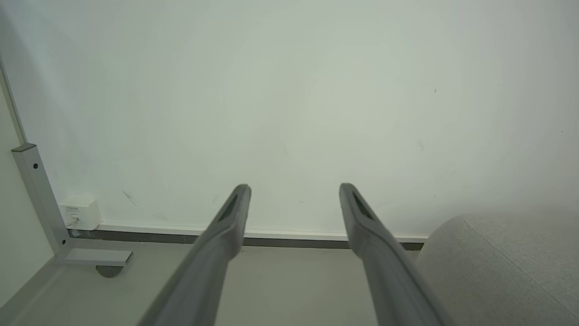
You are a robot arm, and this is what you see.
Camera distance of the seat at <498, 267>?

16.5in.

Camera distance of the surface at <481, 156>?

28.8in.

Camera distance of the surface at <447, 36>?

22.2in.

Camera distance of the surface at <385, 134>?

26.3in.

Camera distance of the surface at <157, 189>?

26.5in.

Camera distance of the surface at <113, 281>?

23.8in.

